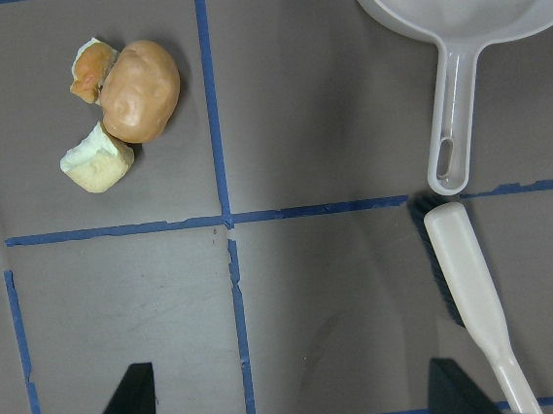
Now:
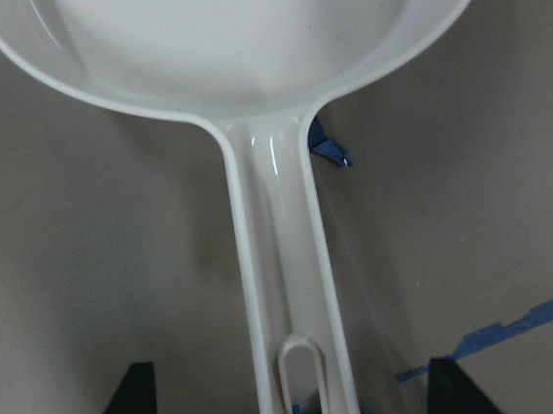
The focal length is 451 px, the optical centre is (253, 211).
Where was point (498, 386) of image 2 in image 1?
[508, 214]
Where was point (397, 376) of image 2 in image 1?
[460, 195]
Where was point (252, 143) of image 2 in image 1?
[454, 52]
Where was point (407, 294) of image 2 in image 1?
[479, 156]
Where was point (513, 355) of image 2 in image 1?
[520, 201]
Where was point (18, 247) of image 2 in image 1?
[299, 78]
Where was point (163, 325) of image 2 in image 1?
[357, 137]
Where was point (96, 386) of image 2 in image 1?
[315, 157]
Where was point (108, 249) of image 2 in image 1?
[342, 91]
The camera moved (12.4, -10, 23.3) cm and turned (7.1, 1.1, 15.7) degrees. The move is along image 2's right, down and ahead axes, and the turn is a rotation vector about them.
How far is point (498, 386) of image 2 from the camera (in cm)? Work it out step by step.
Same point in image 1: (508, 214)
Lens distortion: small
Without the rotation = (508, 214) rotated by (-7.1, -1.1, -15.7) degrees = (496, 202)
Disparity in y = 202 − 386 = -184 px
Pixels from centre = 202 − 211 = -9 px
Depth = (focal length × move down − pixels from centre × move ahead) / disparity = (451 × (-10) − (-9) × 23.3) / (-184) = (-4510 − (-209.7)) / (-184) = -4300.3 / (-184) = 23.4 cm
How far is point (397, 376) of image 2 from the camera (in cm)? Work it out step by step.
Same point in image 1: (460, 195)
Lens distortion: small
Without the rotation = (460, 195) rotated by (-7.1, -1.1, -15.7) degrees = (445, 197)
Disparity in y = 197 − 376 = -179 px
Pixels from centre = 197 − 211 = -14 px
Depth = (focal length × move down − pixels from centre × move ahead) / disparity = (451 × (-10) − (-14) × 23.3) / (-179) = (-4510 − (-326.2)) / (-179) = -4183.8 / (-179) = 23.4 cm
